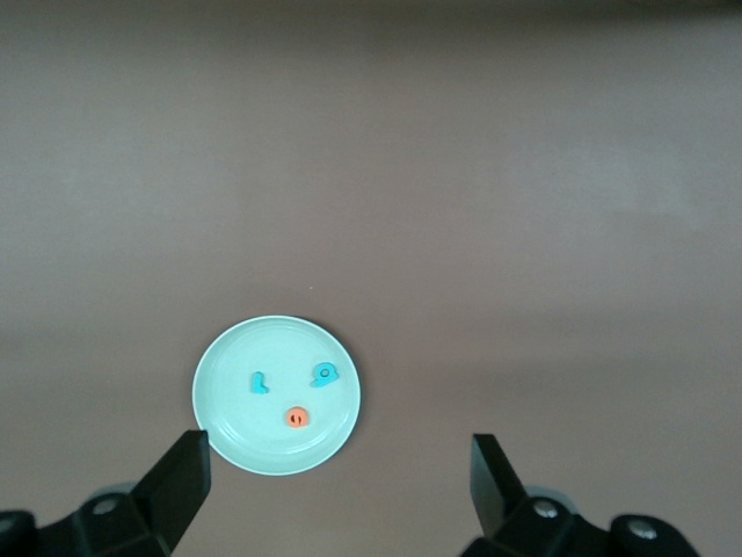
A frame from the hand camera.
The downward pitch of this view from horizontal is 84°.
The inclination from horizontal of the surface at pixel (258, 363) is 2°.
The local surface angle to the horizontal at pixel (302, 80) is 0°.
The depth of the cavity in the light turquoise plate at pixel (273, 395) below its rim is 1.8 cm.
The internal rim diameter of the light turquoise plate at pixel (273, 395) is 18.7 cm.
